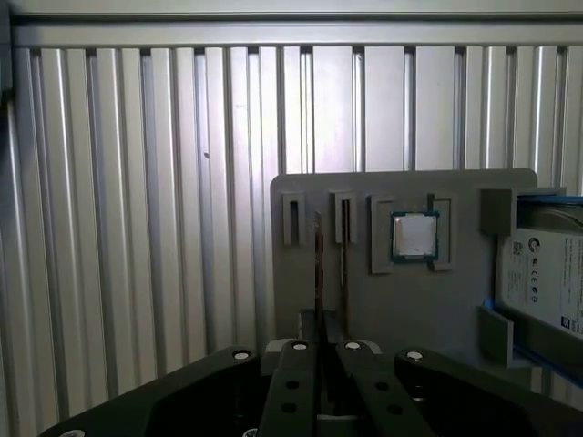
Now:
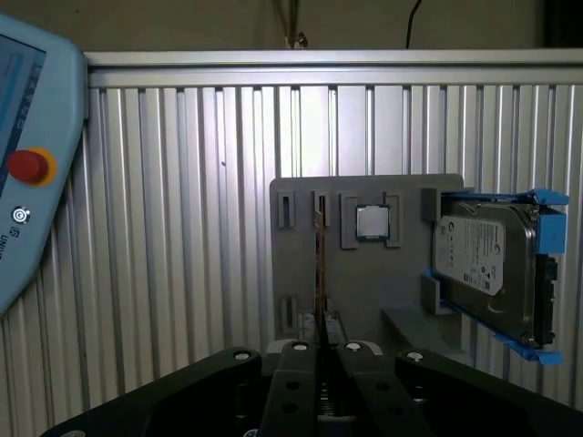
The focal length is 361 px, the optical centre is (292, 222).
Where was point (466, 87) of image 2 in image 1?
[543, 49]
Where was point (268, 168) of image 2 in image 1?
[268, 160]
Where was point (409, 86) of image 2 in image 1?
[464, 47]
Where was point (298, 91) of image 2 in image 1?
[310, 54]
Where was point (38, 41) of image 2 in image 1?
out of view
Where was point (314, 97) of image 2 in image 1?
[332, 63]
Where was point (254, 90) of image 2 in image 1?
[249, 52]
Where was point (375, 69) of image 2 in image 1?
[418, 24]
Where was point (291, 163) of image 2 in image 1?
[299, 152]
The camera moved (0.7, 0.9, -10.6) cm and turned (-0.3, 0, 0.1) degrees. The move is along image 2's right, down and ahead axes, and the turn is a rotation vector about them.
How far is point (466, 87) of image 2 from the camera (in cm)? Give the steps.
Same point in image 1: (543, 49)
Lens distortion: small
With the camera's turn undone = (543, 49) rotated by (0.3, 0, -0.1) degrees = (543, 46)
Disparity in x = 543 - 466 = 77 px
Pixels from centre = 543 - 292 = 251 px
Depth = (focal length * move right - pixels from centre * move ahead) / disparity = (361 * 0.7 - 251 * (-10.6)) / 77 = (252.7 - (-2660.6)) / 77 = 2913.3 / 77 = 37.8 cm
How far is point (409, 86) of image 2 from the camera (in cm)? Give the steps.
Same point in image 1: (464, 47)
Lens distortion: small
With the camera's turn undone = (464, 47) rotated by (0.3, 0, -0.1) degrees = (464, 44)
Disparity in x = 464 - 409 = 55 px
Pixels from centre = 464 - 292 = 172 px
Depth = (focal length * move right - pixels from centre * move ahead) / disparity = (361 * 0.7 - 172 * (-10.6)) / 55 = (252.7 - (-1823.2)) / 55 = 2075.9 / 55 = 37.7 cm
